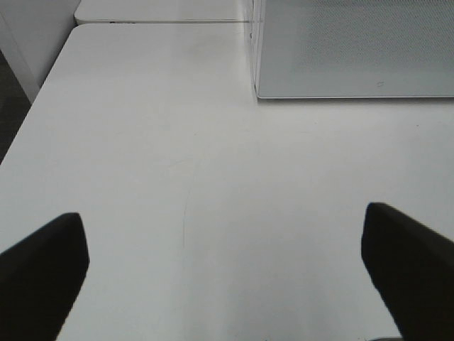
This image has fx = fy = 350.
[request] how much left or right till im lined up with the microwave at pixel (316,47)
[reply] Right: 0.120 meters.
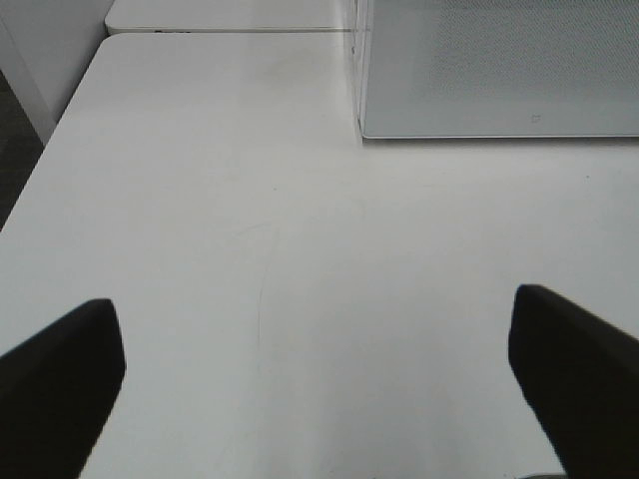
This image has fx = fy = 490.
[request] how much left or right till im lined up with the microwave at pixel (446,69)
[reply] Right: 0.123 meters.
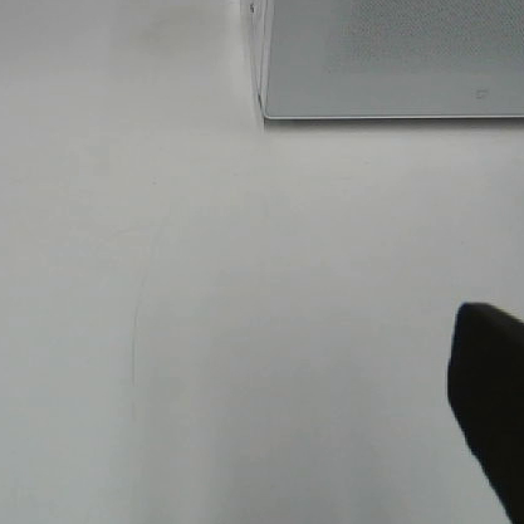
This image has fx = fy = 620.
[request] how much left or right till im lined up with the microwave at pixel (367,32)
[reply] Right: 0.121 meters.
